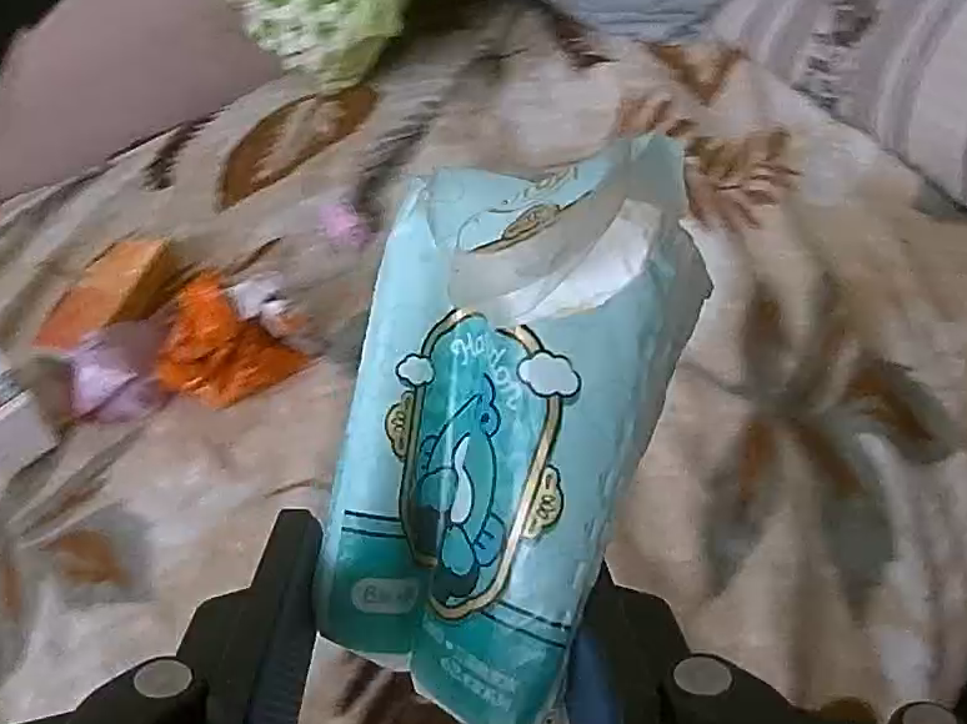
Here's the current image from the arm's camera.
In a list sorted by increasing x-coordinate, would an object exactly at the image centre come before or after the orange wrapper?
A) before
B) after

B) after

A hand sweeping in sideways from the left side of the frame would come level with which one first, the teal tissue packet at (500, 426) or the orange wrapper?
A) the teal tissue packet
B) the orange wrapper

B) the orange wrapper

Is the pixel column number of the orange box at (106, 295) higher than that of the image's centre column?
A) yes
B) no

B) no

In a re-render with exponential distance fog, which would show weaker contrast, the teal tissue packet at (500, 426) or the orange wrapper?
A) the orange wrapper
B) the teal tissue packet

A) the orange wrapper

